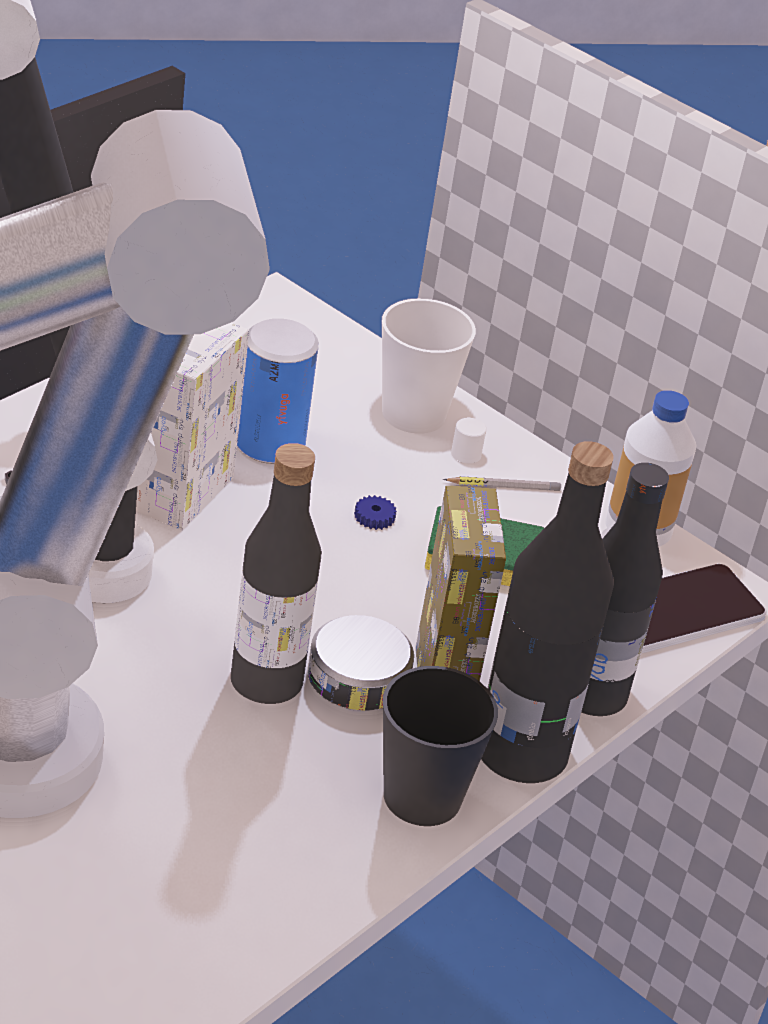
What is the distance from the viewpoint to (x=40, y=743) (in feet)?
5.19

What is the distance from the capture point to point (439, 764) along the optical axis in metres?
1.58

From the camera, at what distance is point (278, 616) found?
1.66 metres

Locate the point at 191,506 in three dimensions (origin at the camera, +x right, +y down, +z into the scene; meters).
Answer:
(-0.169, -0.005, 1.867)

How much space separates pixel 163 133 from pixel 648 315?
994 mm

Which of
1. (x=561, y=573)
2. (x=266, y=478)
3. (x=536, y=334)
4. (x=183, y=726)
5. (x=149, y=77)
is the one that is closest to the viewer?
(x=561, y=573)

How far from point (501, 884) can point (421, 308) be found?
106.0 cm

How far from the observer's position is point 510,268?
7.720ft

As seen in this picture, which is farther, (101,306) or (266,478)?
(266,478)

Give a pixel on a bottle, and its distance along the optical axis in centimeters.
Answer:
(278,586), 163.8 centimeters

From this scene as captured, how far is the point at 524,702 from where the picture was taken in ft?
5.36

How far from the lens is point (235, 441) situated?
1.91m

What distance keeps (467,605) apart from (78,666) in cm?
31.5

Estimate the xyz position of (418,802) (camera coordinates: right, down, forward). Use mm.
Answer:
(26, 220, 1614)

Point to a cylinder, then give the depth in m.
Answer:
(468, 440), 1.981 m

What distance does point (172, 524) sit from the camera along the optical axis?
6.136ft

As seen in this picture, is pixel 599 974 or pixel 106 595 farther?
pixel 599 974

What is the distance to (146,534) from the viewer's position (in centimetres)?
180.6

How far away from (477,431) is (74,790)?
0.58 meters
